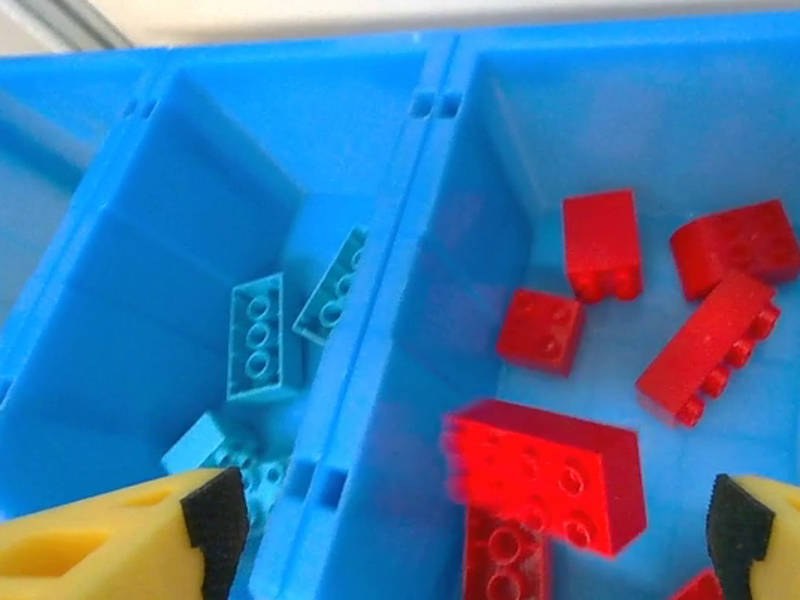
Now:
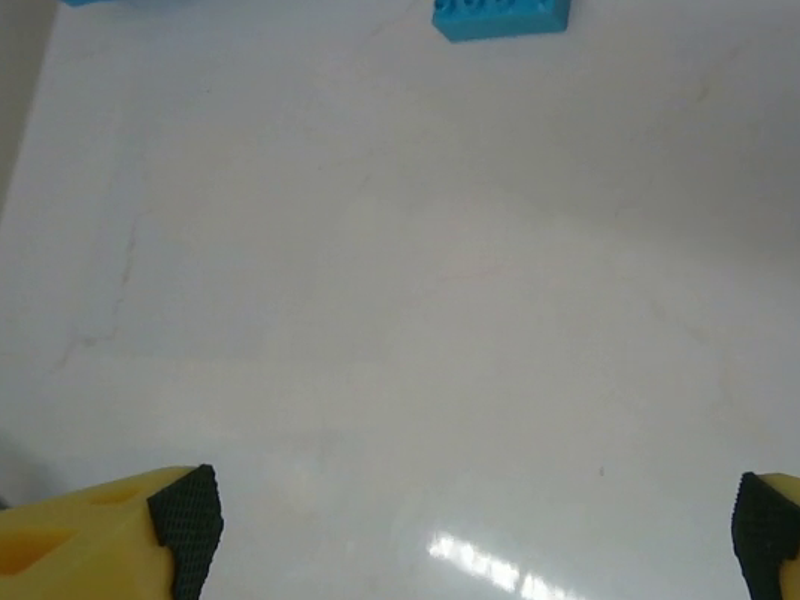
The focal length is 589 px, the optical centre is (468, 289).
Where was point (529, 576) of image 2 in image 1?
out of view
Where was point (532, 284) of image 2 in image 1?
out of view
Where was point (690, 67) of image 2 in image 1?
out of view
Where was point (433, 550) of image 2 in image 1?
out of view
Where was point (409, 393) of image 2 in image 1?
out of view
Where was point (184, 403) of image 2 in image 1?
out of view
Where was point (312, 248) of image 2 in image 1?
out of view
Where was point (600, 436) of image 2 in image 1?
out of view
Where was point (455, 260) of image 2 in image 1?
out of view
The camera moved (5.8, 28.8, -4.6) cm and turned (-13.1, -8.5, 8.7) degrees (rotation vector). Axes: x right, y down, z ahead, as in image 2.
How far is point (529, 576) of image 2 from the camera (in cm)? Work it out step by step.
Match in image 1: out of view, so can't triangulate
Estimated depth ≈ 24.5 cm
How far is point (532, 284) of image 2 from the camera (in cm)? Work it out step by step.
Match in image 1: out of view, so can't triangulate
Estimated depth ≈ 26.2 cm
